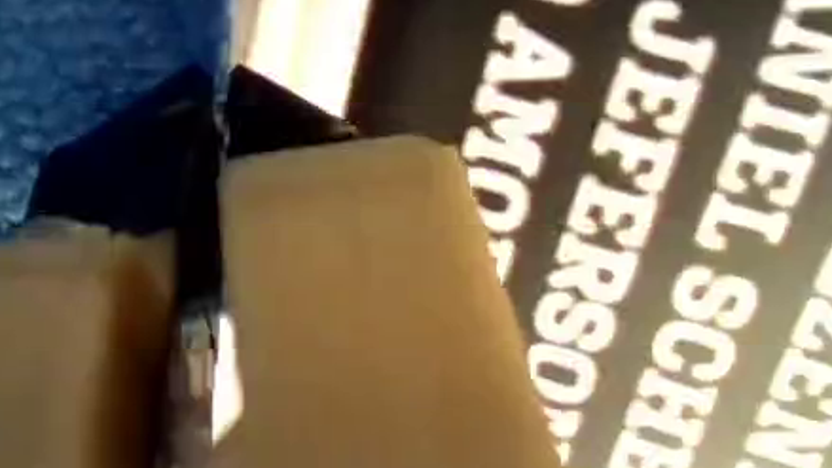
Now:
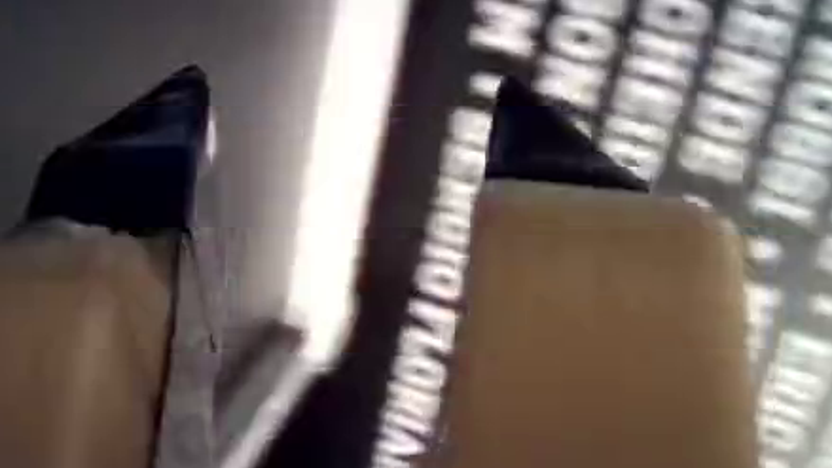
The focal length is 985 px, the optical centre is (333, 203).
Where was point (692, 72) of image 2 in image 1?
[720, 434]
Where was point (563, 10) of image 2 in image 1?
[531, 336]
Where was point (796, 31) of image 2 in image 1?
out of view
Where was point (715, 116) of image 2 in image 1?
out of view
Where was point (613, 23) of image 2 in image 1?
[603, 359]
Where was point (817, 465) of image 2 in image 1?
out of view
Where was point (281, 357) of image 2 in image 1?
out of view
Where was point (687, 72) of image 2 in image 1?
[712, 433]
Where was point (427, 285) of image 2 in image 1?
out of view
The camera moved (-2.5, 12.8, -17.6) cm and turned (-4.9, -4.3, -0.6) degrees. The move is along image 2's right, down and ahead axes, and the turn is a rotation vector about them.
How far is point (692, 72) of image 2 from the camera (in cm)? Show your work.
Match in image 1: (720, 434)
Lens distortion: small
Without the rotation = (720, 434) rotated by (4.9, 4.3, 0.6) degrees = (799, 357)
Parallax in y = 357 - 72 = 285 px
Pixels from centre = 357 - 203 = 154 px
Depth = (focal length · move down - pixels from centre · move ahead) / parallax = (985 · 12.8 - 154 · (-17.6)) / 285 = (12608 - (-2710.4)) / 285 = 15318.4 / 285 = 53.7 cm
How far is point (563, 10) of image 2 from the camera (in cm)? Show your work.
Match in image 1: (531, 336)
Lens distortion: small
Without the rotation = (531, 336) rotated by (4.9, 4.3, 0.6) degrees = (606, 255)
Parallax in y = 255 - 10 = 245 px
Pixels from centre = 255 - 203 = 52 px
Depth = (focal length · move down - pixels from centre · move ahead) / parallax = (985 · 12.8 - 52 · (-17.6)) / 245 = (12608 - (-915.2)) / 245 = 13523.2 / 245 = 55.2 cm
